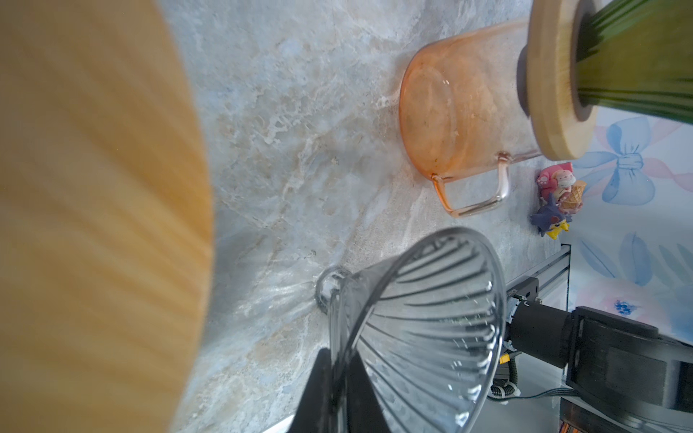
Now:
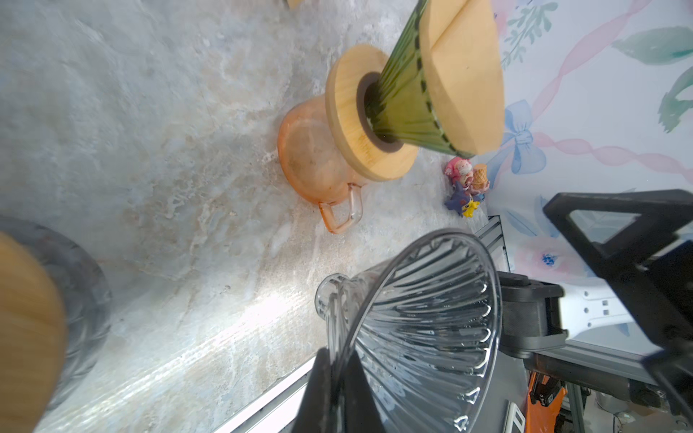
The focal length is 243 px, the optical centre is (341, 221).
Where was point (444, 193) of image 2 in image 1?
[531, 204]
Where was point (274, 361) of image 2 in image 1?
hidden
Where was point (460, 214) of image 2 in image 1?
[542, 233]
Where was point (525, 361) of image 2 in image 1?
[561, 410]
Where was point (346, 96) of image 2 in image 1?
[567, 15]
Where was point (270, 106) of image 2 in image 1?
[395, 38]
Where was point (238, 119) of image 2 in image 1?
[361, 42]
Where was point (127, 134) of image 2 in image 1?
[240, 14]
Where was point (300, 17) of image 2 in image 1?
out of view
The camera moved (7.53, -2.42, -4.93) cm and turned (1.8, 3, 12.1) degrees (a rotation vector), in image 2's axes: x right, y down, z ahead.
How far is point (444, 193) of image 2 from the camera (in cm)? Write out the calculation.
Same point in image 1: (531, 204)
Lens distortion: small
Corrected for the turn = (531, 204) rotated by (-1.8, -3, -12.1) degrees = (504, 176)
Parallax in x = 504 − 444 = 60 px
Pixels from centre = 504 − 341 = 163 px
Depth = (focal length × move right − pixels from centre × move ahead) ÷ parallax = (243 × 7.53 − 163 × (-4.93)) ÷ 60 = (1829.79 − (-803.59)) ÷ 60 = 2633.38 ÷ 60 = 43.9 cm
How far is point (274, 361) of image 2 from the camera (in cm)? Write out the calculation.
Same point in image 1: hidden, so can't triangulate
Depth by eye ≈ 22.9 cm
